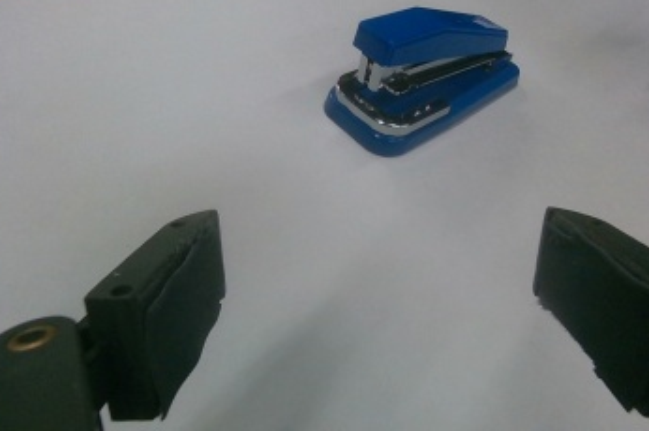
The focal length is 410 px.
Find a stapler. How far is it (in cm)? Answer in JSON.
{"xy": [437, 68], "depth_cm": 22.5}
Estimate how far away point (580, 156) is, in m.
0.233
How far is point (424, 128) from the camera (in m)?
0.214
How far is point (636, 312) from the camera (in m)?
0.067
